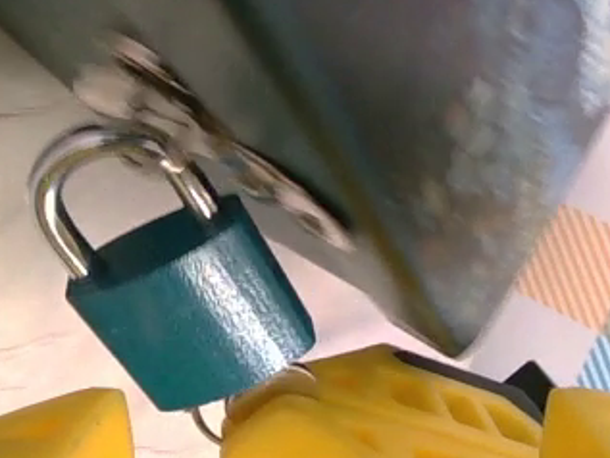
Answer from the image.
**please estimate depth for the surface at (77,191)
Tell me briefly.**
Its depth is about 14.8 cm.

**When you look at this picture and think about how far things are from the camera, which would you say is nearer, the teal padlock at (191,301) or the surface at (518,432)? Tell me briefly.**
That's the teal padlock at (191,301).

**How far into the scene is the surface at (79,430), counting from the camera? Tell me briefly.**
It's about 8.1 cm away.

